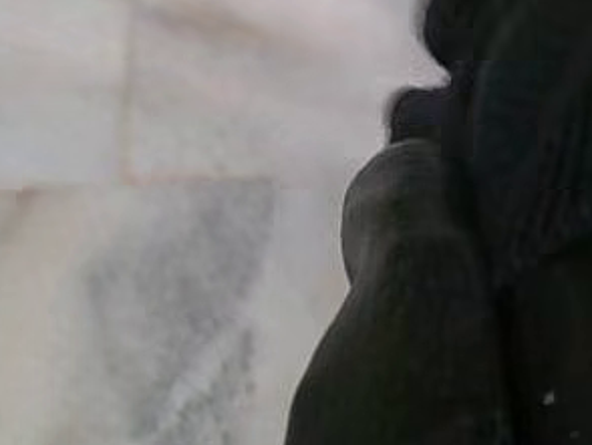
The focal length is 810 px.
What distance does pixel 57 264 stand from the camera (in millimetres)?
704

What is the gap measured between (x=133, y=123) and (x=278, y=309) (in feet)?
0.669

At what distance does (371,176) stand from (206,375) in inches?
24.19

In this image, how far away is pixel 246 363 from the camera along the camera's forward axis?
2.241 ft

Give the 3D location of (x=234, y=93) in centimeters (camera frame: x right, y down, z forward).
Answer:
(-5.2, -11.3, 71.3)

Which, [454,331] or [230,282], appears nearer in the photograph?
[454,331]

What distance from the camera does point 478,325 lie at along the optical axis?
2.35 inches

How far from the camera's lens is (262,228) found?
2.281ft

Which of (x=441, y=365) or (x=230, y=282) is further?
(x=230, y=282)

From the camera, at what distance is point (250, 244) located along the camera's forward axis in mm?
694

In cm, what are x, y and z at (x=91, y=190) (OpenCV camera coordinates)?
(-17.1, -2.8, 71.0)

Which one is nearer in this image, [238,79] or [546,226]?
[546,226]

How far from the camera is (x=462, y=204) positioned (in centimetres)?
7.1

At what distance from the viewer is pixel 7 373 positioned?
2.279ft

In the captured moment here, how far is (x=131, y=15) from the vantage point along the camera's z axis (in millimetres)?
732

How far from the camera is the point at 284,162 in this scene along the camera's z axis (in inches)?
27.61

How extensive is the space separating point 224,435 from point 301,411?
637 millimetres

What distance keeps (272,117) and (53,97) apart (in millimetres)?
191

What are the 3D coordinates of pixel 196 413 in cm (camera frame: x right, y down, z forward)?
(-7.8, 15.5, 68.1)

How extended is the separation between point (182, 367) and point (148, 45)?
281 millimetres
